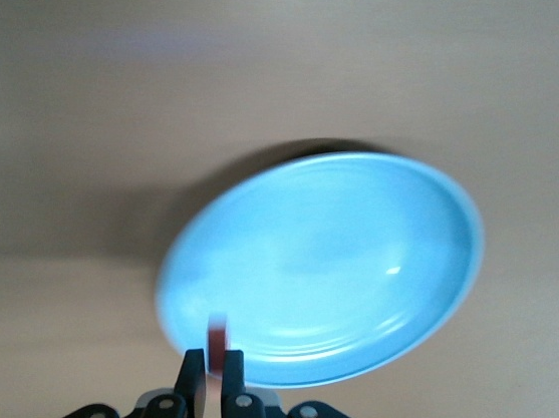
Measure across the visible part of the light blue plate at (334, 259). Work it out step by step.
True size ≈ 19.3 cm
Opposite edges: (165, 333), (474, 207)
Apparent size = √((474 − 165)² + (333 − 207)²) = 334 px
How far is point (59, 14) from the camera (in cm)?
15.9
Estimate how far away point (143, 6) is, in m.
0.161
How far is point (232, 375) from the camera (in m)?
0.136
